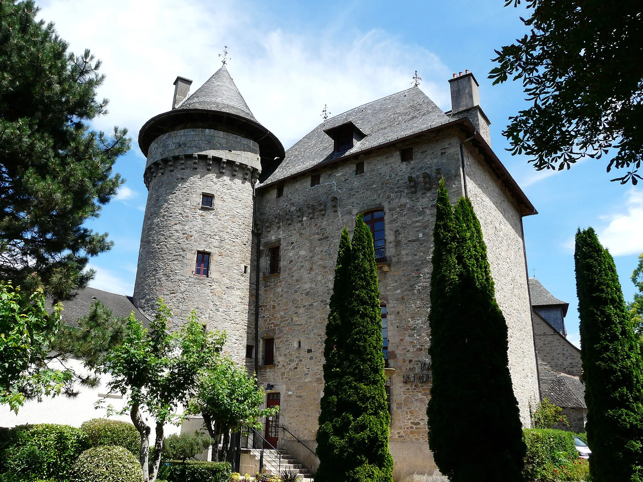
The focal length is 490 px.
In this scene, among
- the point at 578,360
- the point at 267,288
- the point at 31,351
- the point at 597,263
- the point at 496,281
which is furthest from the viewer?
the point at 578,360

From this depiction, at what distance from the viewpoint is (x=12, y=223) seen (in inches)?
302

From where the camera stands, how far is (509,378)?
9.50 metres

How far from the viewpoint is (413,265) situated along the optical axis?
14234 mm

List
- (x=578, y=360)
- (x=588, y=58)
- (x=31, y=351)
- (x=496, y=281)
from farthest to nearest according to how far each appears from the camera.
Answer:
(x=578, y=360), (x=496, y=281), (x=31, y=351), (x=588, y=58)

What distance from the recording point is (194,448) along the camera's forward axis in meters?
13.8

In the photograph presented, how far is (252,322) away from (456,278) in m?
8.93

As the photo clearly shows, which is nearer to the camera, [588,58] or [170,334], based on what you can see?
[588,58]

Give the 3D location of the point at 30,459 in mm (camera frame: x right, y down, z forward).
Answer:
(-5818, 4362, 9859)

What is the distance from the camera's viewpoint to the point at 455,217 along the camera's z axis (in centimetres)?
1103

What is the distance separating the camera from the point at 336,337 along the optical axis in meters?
11.5

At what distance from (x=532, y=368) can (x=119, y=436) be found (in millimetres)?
12960

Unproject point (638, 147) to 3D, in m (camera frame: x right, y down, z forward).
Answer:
(3.72, -1.10, 5.79)

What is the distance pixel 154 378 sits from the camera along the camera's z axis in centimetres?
998

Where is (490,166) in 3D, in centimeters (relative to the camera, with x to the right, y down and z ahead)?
(565, -251, 1653)

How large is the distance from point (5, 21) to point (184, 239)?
9.00 m

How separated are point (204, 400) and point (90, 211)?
4761 mm

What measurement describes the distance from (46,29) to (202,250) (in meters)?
8.74

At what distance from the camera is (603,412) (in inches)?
425

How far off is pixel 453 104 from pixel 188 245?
1028 centimetres

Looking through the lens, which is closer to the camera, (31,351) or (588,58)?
(588,58)

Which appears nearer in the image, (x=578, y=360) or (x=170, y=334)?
(x=170, y=334)

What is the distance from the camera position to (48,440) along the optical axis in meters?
10.3
